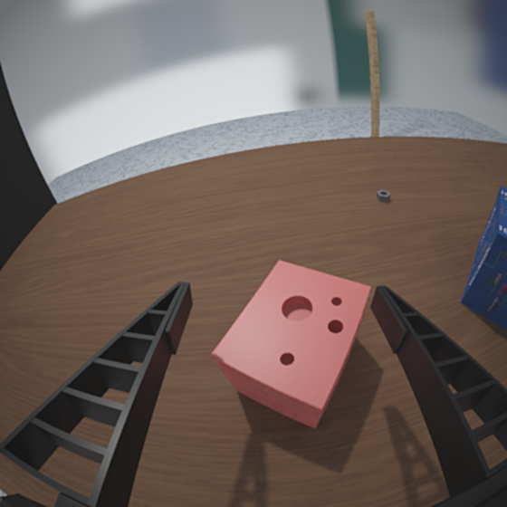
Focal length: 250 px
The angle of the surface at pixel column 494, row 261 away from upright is 0 degrees.
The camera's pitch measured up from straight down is 49 degrees.
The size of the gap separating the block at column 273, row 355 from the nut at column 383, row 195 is 20cm.
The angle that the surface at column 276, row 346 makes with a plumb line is 90 degrees.
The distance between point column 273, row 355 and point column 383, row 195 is 28cm.
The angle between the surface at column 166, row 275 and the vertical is 90 degrees.
